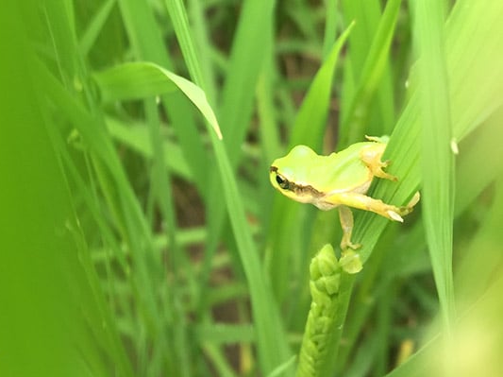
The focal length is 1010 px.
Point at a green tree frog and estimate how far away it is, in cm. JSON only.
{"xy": [337, 181], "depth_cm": 19.6}
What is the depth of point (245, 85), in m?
0.270
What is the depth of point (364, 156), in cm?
19.5
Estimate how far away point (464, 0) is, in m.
0.191
